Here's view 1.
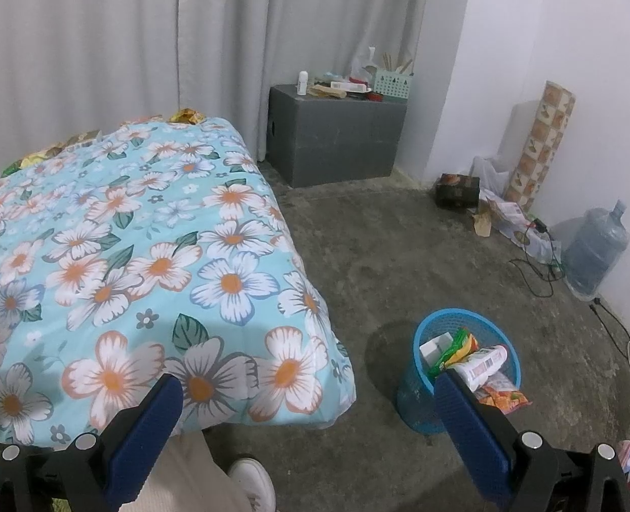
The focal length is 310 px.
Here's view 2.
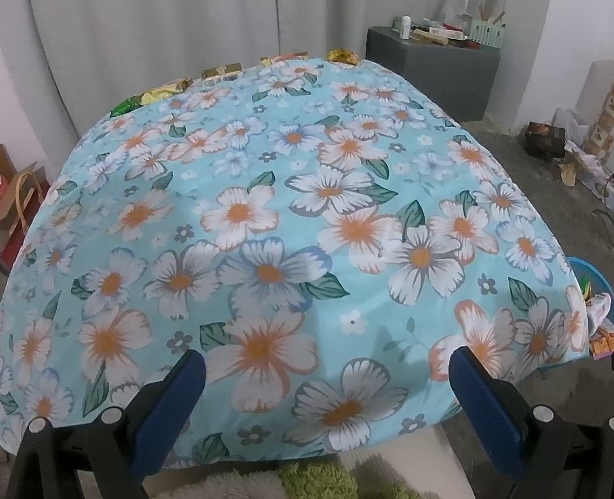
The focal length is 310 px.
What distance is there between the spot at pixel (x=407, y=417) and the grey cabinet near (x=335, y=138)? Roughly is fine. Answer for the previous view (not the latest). 109 cm
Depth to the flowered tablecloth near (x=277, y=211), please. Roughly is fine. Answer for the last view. 25 cm
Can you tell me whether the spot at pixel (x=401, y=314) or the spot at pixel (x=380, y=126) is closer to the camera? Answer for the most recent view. the spot at pixel (x=401, y=314)
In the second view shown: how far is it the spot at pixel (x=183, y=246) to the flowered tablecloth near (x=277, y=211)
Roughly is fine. 8 cm
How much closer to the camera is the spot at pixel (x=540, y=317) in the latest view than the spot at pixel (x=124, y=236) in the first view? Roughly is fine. 9 cm
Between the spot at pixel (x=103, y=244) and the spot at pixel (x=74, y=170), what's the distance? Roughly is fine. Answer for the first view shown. 25 cm
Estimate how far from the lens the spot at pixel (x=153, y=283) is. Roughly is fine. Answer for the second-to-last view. 22 cm
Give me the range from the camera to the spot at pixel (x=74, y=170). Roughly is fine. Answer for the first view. 37 cm
